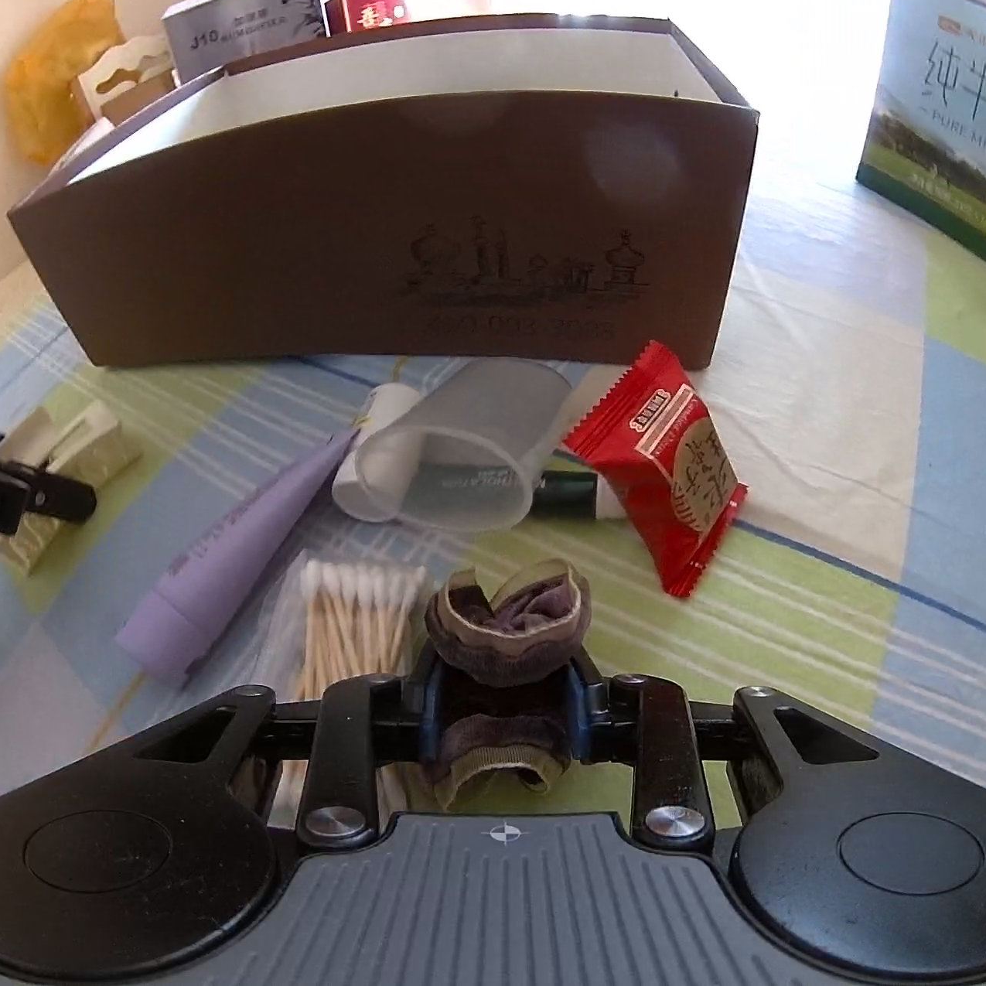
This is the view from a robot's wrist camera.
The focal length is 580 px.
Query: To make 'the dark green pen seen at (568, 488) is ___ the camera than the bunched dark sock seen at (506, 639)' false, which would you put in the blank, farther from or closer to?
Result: Closer to.
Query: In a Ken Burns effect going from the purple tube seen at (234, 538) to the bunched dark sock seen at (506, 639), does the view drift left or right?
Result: Right.
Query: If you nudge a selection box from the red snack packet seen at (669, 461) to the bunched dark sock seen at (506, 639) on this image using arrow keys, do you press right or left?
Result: Left.
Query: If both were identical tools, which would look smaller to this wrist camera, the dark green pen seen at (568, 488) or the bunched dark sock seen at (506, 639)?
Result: The dark green pen.
